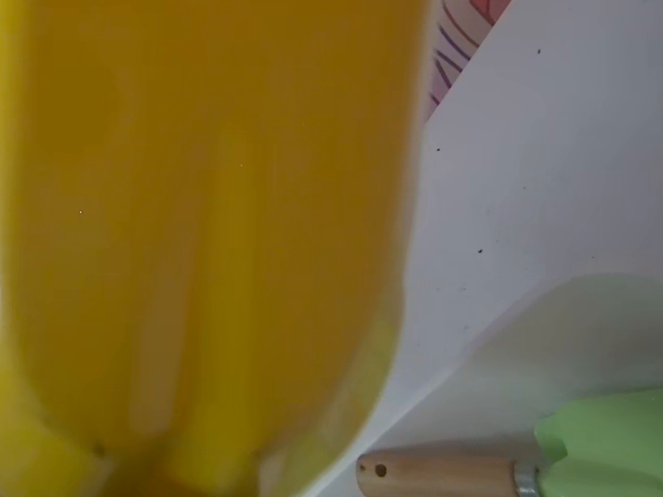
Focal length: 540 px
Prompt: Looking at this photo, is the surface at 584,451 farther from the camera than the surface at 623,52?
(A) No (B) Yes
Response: (A) No

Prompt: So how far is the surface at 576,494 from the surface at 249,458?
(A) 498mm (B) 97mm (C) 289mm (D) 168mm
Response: (C) 289mm

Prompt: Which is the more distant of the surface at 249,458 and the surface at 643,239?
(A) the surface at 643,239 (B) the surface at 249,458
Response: (A) the surface at 643,239

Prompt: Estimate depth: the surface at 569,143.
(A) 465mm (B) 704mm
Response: (A) 465mm

